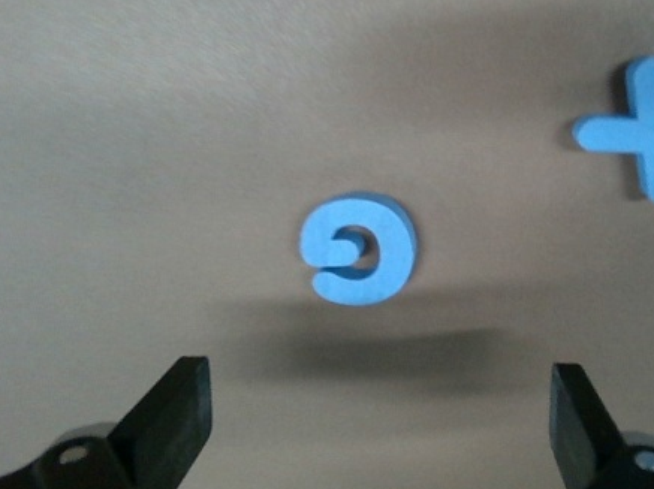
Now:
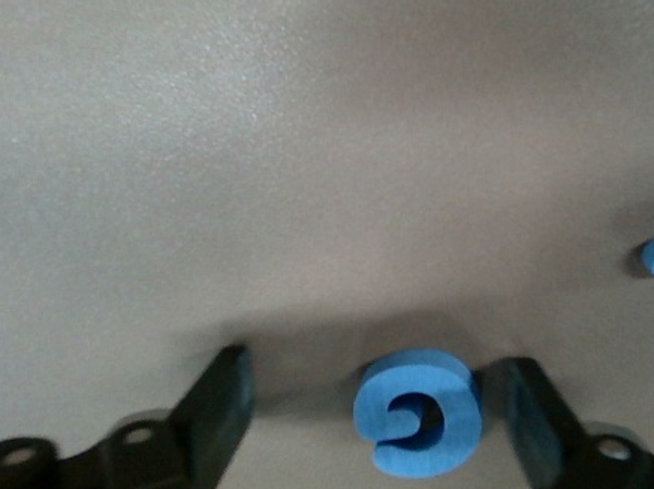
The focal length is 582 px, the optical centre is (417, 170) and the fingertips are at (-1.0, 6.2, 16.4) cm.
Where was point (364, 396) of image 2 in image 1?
[312, 222]
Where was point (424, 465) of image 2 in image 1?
[358, 293]
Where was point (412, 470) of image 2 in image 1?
[347, 297]
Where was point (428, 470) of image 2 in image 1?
[361, 298]
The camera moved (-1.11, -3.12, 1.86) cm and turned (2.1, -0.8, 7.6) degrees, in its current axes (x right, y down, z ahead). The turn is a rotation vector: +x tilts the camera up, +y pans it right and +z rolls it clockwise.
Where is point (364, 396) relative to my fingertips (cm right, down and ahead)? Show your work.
In image 1: (312, 222)
Lens distortion: small
Without the rotation = (312, 222) rotated by (-2.1, 0.8, -7.6) degrees = (329, 256)
Parallax in y = 256 - 396 = -140 px
Pixels from centre = 256 - 170 = 86 px
Depth = (focal length · move down - pixels from centre · move ahead) / parallax = (582 · (-3.12) - 86 · 1.86) / (-140) = (-1815.84 - 159.96) / (-140) = -1975.8 / (-140) = 14.1 cm
Right of the camera = (x - centre x) · depth / focal length = (364 - 417) · 14.1 / 582 = -1.3 cm
Down from the camera = (y - centre y) · depth / focal length = (396 - 170) · 14.1 / 582 = 5.5 cm
From the fingertips = (right, down, depth) - fingertips = (-1.3, 5.5, 14.1) - (-1.0, 6.2, 16.4) = (-0.3, -0.7, -2.3) cm
Is that point where the fingertips would close? yes
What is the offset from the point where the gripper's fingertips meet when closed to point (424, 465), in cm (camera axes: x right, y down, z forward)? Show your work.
In image 1: (358, 293)
Lens distortion: small
Without the rotation = (358, 293) rotated by (-2.1, 0.8, -7.6) degrees = (384, 322)
Parallax in y = 322 - 465 = -143 px
Pixels from centre = 322 - 170 = 152 px
Depth = (focal length · move down - pixels from centre · move ahead) / parallax = (582 · (-3.12) - 152 · 1.86) / (-143) = (-1815.84 - 282.72) / (-143) = -2098.56 / (-143) = 14.7 cm
Right of the camera = (x - centre x) · depth / focal length = (424 - 417) · 14.7 / 582 = 0.2 cm
Down from the camera = (y - centre y) · depth / focal length = (465 - 170) · 14.7 / 582 = 7.5 cm
From the fingertips = (right, down, depth) - fingertips = (0.2, 7.5, 14.7) - (-1.0, 6.2, 16.4) = (1.2, 1.3, -1.7) cm
Is that point where the fingertips would close? maybe
